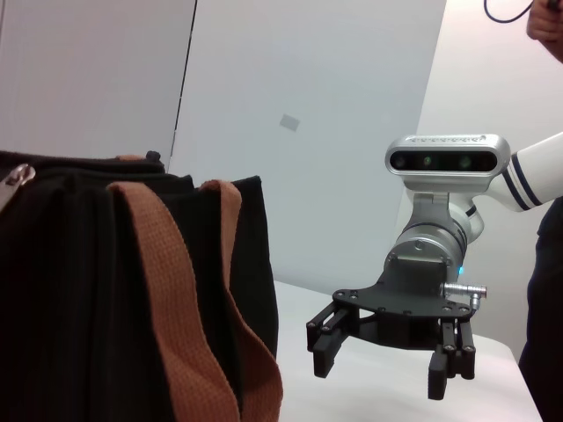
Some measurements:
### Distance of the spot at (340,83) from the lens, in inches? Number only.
33.5

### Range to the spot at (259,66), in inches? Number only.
34.6

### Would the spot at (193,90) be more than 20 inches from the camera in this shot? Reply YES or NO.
YES

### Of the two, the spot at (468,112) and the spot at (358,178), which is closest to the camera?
spot at (358,178)

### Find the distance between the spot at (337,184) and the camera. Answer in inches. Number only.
34.1

